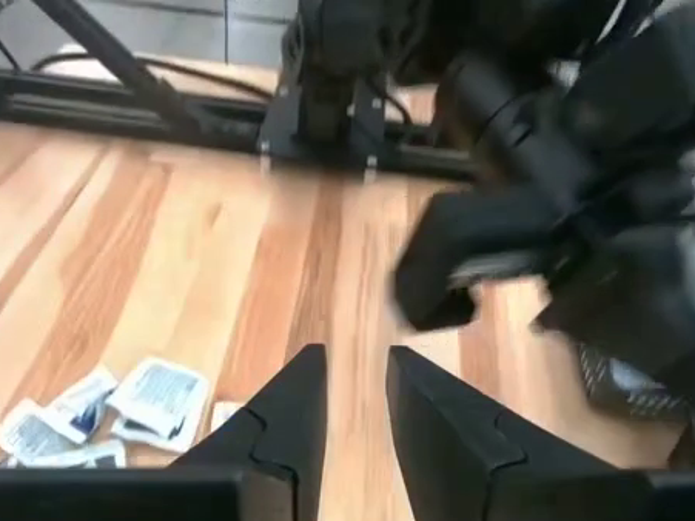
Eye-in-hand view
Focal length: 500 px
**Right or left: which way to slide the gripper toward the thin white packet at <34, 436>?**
Left, as far as I can tell.

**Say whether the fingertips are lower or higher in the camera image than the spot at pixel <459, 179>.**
In the camera image, the fingertips appear lower than the spot at pixel <459, 179>.

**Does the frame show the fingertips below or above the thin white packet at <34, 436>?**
The fingertips appear above the thin white packet at <34, 436> in the frame.

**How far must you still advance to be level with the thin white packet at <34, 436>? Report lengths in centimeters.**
Still 16.3 centimetres.

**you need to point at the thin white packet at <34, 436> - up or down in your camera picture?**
Shift down.

